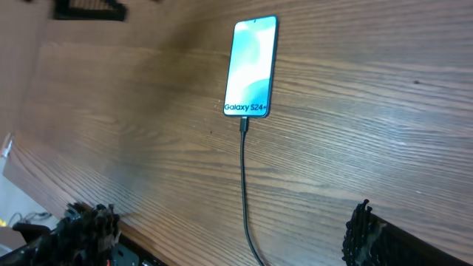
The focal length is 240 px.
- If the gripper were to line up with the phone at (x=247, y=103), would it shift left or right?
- Right
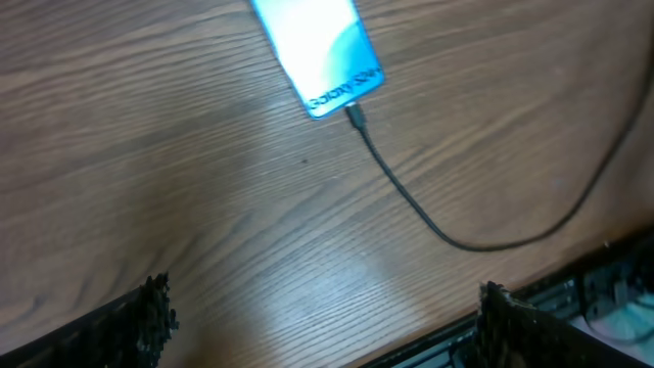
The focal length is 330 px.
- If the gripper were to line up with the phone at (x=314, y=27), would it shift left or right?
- Left
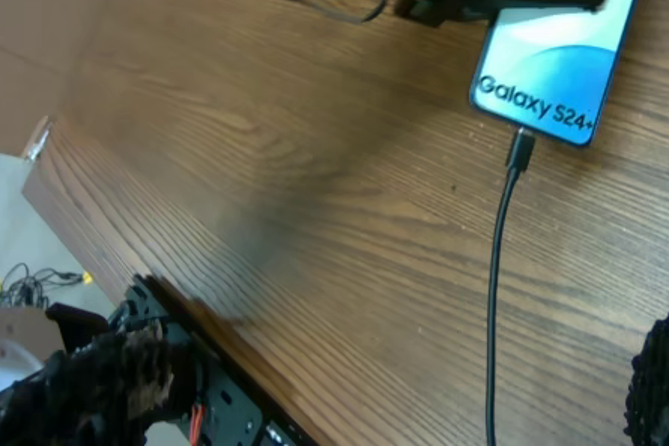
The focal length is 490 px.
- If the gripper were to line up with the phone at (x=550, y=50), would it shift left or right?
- Right
